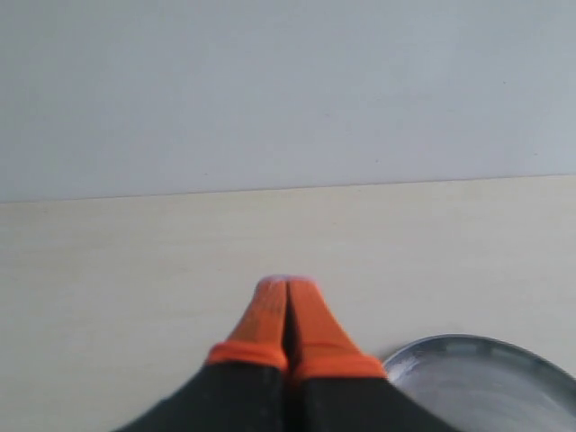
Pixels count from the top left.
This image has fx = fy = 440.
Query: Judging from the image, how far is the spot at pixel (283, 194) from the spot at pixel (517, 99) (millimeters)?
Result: 351mm.
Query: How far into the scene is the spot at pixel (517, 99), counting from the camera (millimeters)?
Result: 612mm.
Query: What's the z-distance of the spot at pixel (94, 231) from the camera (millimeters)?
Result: 599mm.
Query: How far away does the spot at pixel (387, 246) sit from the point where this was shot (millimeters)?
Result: 585mm.
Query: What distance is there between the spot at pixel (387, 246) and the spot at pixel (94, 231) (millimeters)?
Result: 391mm.
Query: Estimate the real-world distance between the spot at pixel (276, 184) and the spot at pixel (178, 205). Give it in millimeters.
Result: 147mm.
